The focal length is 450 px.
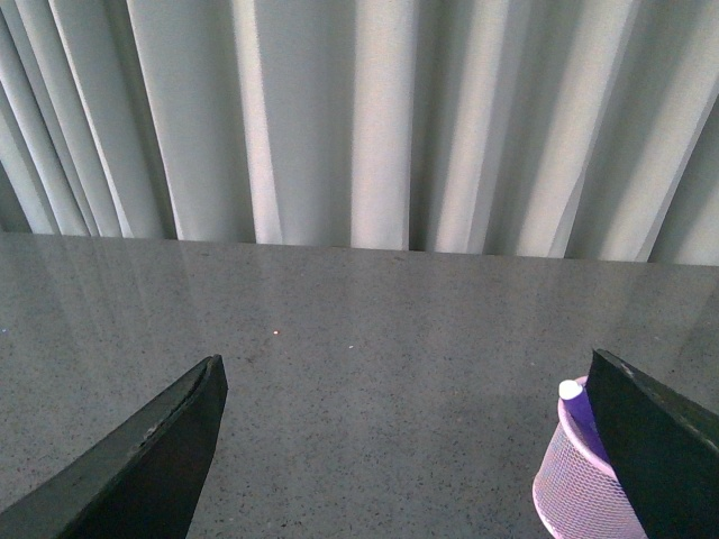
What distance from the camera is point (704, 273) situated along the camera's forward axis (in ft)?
2.128

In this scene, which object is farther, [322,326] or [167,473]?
[322,326]

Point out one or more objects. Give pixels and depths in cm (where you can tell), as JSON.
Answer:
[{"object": "purple pen", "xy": [574, 404]}, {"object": "cup", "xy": [578, 487], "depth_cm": 28.1}]

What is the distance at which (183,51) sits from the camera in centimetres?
55.1

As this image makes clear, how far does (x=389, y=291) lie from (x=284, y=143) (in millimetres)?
239

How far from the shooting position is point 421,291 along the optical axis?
0.588m

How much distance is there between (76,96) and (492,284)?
0.596m

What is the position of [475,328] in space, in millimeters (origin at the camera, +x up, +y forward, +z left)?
(-61, 523, -136)

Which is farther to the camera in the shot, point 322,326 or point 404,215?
point 404,215

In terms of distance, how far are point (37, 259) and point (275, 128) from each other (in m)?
0.400

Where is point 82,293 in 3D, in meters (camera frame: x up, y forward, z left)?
(-0.023, 0.571, 0.356)

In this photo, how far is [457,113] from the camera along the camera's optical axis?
0.576 metres

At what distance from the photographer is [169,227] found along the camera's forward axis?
724 mm

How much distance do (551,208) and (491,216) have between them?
0.085 m

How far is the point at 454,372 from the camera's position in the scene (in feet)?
1.510

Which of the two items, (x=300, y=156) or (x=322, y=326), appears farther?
(x=300, y=156)

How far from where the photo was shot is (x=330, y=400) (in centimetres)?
42.5

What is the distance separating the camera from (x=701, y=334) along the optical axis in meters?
0.527
